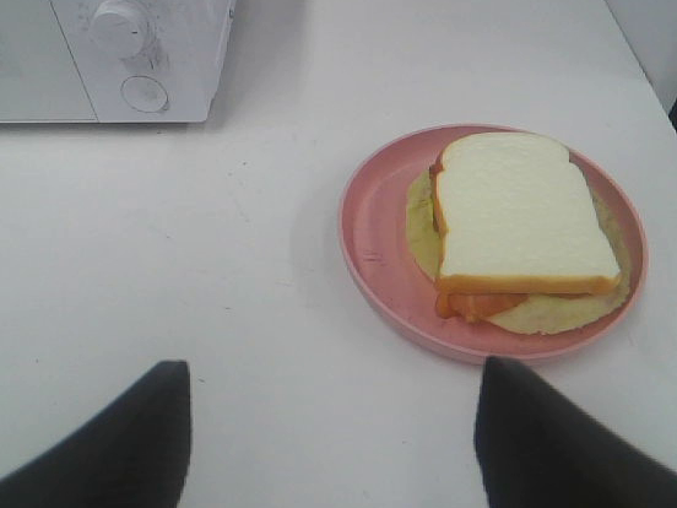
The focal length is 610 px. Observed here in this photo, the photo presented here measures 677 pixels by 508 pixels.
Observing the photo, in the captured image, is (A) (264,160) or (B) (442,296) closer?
(B) (442,296)

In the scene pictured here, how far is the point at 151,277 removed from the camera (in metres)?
0.443

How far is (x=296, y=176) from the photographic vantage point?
507 mm

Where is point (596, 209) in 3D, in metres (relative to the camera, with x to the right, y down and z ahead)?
(0.174, -0.030, 0.418)

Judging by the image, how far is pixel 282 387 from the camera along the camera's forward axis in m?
0.387

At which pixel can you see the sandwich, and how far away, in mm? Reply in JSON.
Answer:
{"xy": [516, 223], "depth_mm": 398}

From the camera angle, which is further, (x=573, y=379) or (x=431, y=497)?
(x=573, y=379)

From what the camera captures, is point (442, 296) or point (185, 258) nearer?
point (442, 296)

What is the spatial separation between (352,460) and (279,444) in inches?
1.74

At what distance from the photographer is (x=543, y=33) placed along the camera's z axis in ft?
2.108

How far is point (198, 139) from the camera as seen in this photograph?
53.9 centimetres

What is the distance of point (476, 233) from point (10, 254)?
338 mm

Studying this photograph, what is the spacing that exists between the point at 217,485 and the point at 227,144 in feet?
0.961

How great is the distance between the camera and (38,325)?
1.373ft

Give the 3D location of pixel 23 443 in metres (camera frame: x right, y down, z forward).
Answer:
(-0.186, 0.112, 0.367)

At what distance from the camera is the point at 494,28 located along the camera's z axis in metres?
0.648

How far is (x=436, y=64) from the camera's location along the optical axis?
1.994ft

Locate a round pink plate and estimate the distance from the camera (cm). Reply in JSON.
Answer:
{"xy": [373, 237], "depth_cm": 45.3}

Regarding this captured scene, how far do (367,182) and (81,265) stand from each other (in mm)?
221
